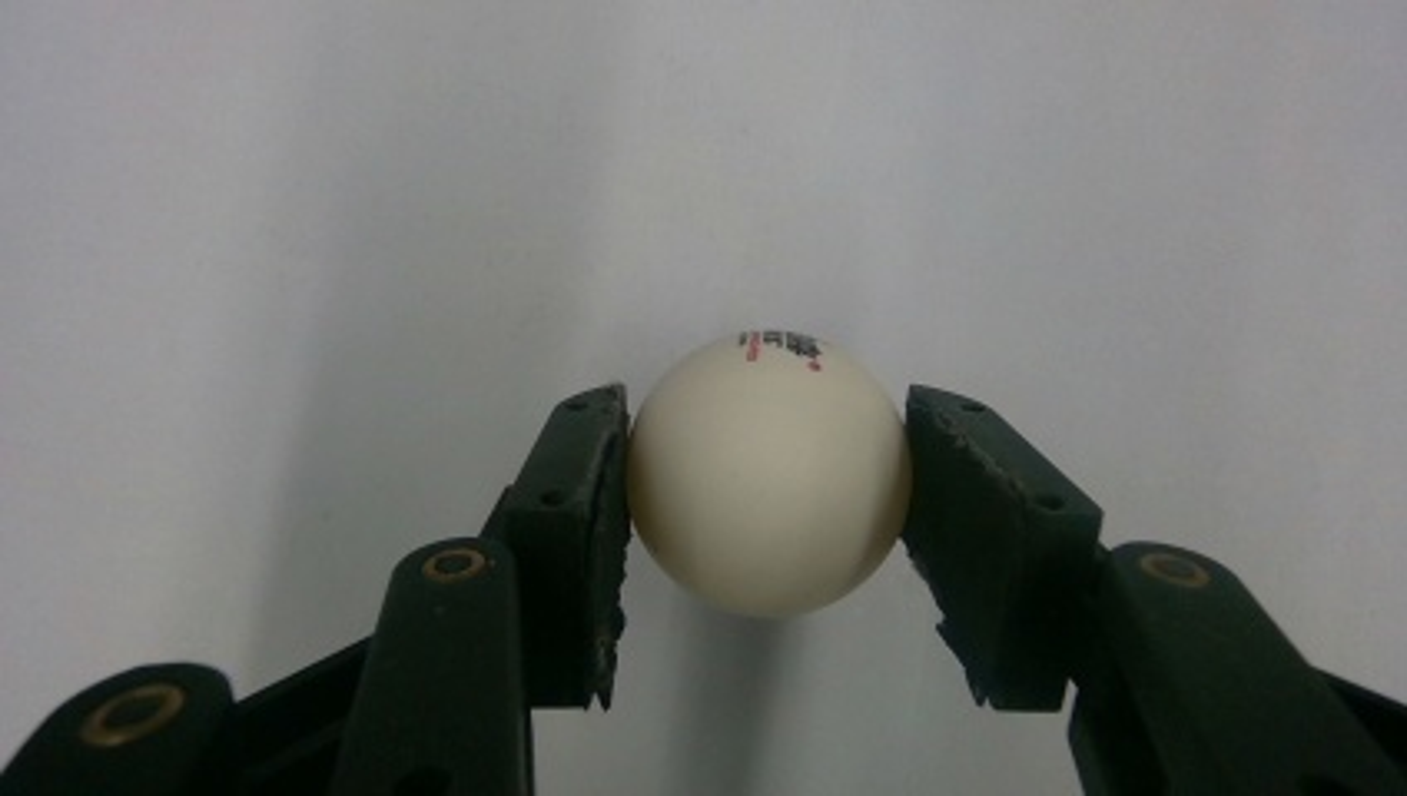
### What's the grasp width for the white ball seen at (768, 449)? In centimetres, please.
My estimate is 3.3cm.

### I want to know how far the white ball seen at (768, 449) is from the camera. In centimetres, please.
It's roughly 7.6cm from the lens.

